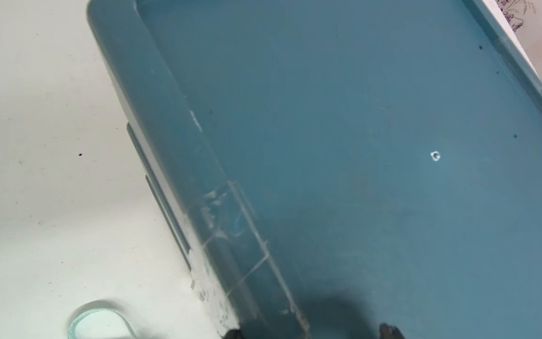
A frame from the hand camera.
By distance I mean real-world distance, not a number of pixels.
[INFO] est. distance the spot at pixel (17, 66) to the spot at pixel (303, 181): 34.5 centimeters
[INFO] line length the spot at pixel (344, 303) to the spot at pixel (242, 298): 3.6 centimeters
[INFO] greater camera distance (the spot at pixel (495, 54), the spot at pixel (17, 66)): The spot at pixel (17, 66)
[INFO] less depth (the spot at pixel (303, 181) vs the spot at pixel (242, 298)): The spot at pixel (242, 298)
